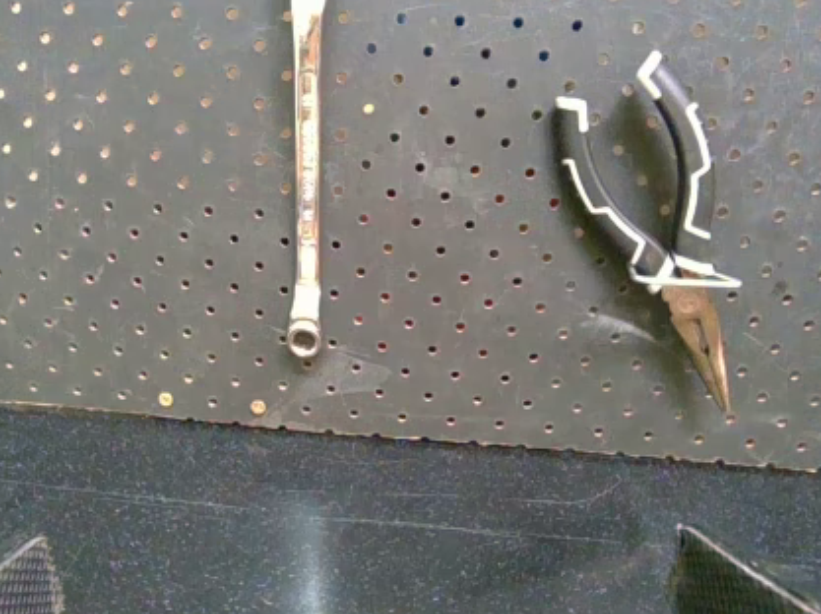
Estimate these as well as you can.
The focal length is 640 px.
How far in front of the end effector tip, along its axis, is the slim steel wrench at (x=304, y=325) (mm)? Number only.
216
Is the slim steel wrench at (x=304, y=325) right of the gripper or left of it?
left
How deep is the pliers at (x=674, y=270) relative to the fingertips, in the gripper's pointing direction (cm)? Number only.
21.7
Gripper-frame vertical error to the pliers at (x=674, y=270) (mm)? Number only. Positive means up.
-31
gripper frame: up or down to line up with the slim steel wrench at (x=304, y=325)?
down
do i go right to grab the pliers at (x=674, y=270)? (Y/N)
Y
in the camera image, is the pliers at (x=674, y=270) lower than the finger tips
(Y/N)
N
